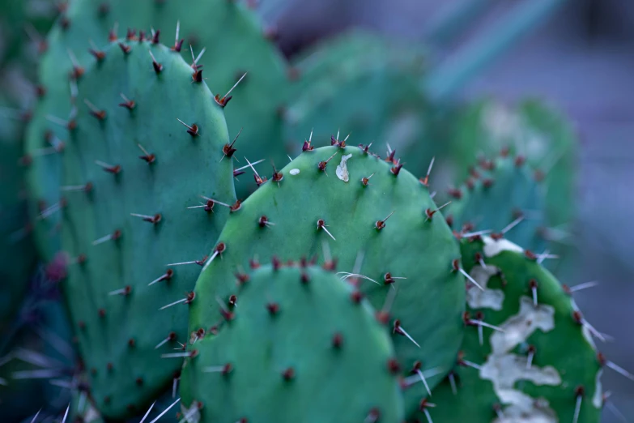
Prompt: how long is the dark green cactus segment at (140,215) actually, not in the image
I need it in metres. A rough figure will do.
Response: 0.19

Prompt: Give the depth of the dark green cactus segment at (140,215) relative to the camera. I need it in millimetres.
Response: 453

